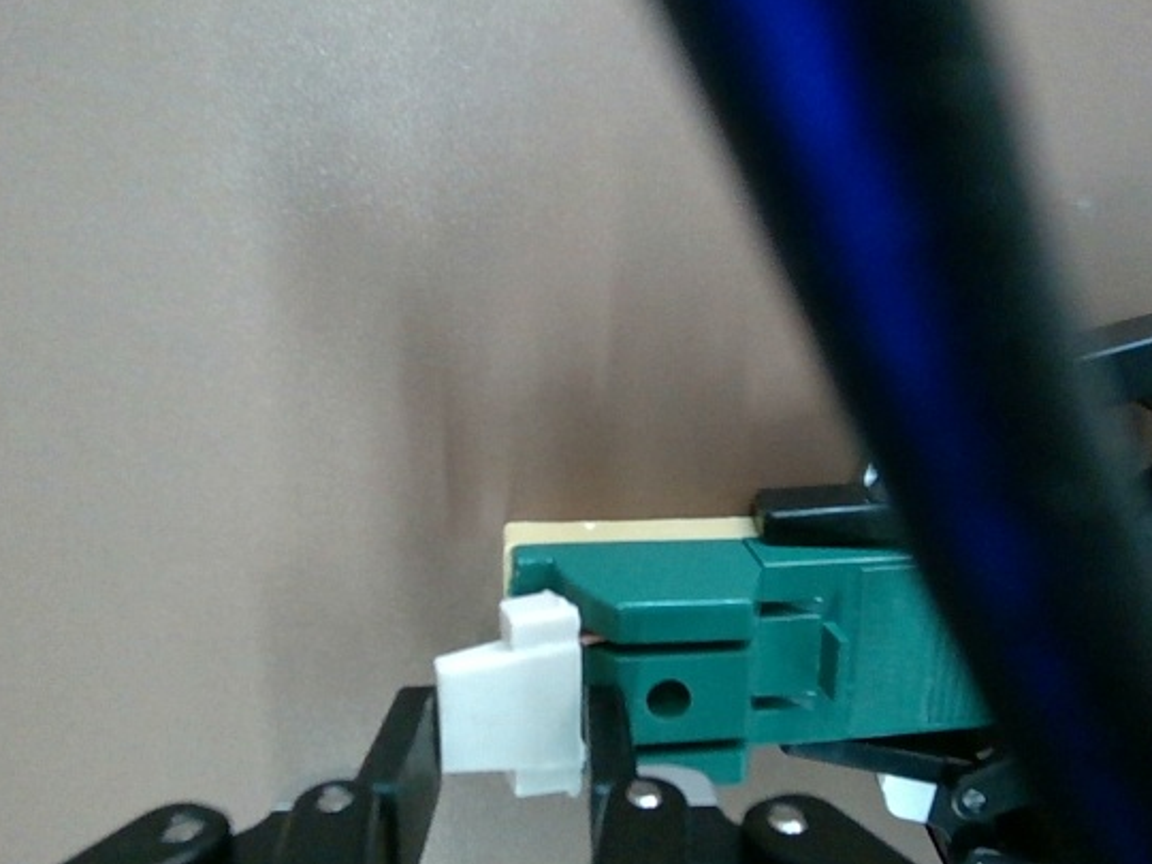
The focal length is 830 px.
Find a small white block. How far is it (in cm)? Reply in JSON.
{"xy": [510, 700], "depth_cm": 15.3}
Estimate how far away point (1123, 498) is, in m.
0.171
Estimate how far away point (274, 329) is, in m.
0.181
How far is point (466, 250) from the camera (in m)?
0.181
